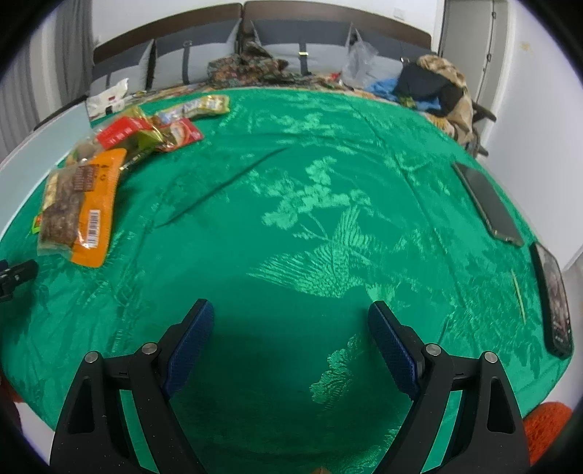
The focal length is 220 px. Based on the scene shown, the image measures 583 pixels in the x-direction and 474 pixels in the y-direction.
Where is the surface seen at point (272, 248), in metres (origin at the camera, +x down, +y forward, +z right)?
(0.005, 0.155, -0.012)

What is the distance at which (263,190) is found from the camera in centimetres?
19.8

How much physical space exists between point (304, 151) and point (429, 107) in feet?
3.669

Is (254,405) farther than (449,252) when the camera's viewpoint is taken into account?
No

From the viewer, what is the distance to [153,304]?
0.396 ft

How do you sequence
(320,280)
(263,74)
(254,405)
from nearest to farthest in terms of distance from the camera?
1. (254,405)
2. (320,280)
3. (263,74)

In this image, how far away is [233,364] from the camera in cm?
10.3

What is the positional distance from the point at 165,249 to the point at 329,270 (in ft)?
0.390

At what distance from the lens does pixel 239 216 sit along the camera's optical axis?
174mm

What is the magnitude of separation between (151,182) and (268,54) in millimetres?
1213

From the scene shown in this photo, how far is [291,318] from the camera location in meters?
0.123

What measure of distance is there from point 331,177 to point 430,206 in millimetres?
110

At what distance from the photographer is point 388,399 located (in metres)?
0.091

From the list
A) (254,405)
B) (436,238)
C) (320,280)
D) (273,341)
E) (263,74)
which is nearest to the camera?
(254,405)

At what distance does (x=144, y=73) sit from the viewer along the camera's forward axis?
3.090 feet

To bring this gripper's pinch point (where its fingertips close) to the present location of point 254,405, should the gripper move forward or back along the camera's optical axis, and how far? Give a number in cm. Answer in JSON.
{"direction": "back", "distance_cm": 4.0}

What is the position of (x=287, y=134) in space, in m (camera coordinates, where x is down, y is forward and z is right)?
(-0.145, 0.284, -0.003)

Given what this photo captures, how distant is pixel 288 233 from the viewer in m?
0.165

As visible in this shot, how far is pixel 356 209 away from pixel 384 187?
2.24 inches

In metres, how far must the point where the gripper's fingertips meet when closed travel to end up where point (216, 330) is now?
0.046

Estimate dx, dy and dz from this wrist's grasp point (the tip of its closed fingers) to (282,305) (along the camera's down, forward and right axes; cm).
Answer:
(0.1, -0.1, -0.5)

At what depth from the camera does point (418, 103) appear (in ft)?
2.733

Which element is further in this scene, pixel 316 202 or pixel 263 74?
pixel 263 74

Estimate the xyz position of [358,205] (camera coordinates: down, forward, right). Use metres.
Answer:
(-0.032, 0.191, 0.061)

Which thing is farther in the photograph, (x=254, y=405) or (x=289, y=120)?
(x=289, y=120)

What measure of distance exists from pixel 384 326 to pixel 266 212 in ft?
0.403

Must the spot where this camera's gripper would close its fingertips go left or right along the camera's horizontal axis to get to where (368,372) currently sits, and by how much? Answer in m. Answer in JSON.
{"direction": "right", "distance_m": 0.042}
